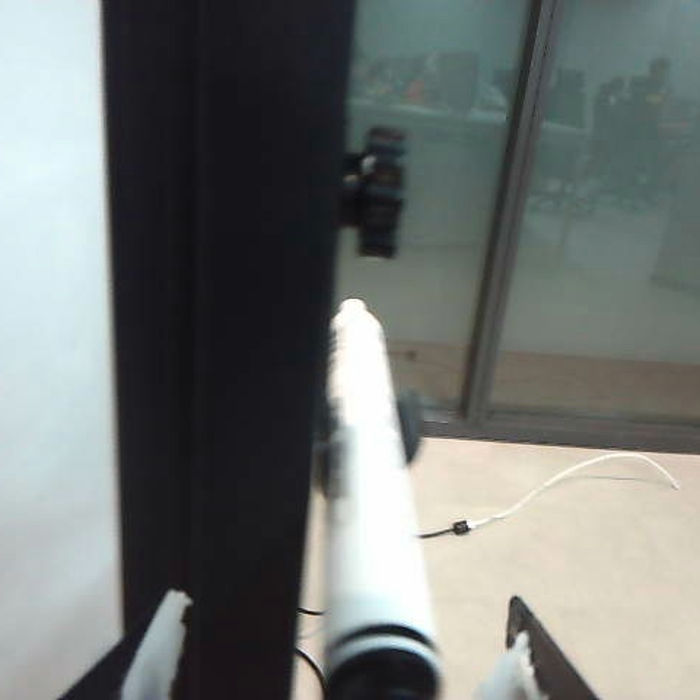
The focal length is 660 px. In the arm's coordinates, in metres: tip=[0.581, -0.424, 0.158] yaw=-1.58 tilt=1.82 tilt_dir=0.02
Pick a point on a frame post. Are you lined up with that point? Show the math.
Frame post: at (228, 323)
Spot straight below the gripper: (347, 606)
Error right in the picture ≈ -0.025 m
Error up in the picture ≈ 0.020 m
Picture right, in the arm's axes = (cos(yaw), sin(yaw)) = (cos(-1.58), sin(-1.58)) = (-0.009, -1.000)
Picture up, in the arm's axes = (-sin(yaw), cos(yaw)) = (1.000, -0.009)
Move = error right × picture right + error up × picture up = -0.025 × (-0.009, -1.000) + 0.020 × (1.000, -0.009) = (0.020, 0.025) m
Target = tip + move = (0.581, -0.424) + (0.020, 0.025) = (0.601, -0.399) m
Length of the move = √(0.020² + 0.025²) = 0.032 m
Lined up (within 0.02 m)? 0.032 ≥ 0.02, so no
